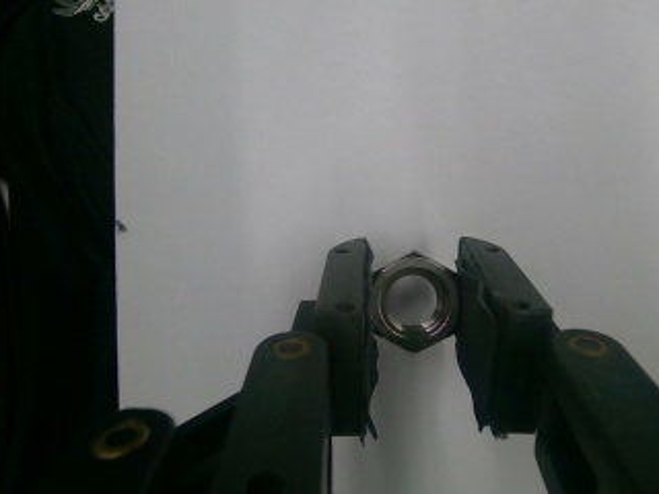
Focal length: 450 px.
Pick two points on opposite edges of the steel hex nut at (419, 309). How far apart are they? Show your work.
Real size ≈ 1.8 cm
Edge pixels: (395, 261), (436, 342)
Apparent size = √((436 - 395)² + (342 - 261)²) = 91 px
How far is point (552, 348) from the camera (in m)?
0.069
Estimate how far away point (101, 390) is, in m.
0.120
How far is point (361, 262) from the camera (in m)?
0.089
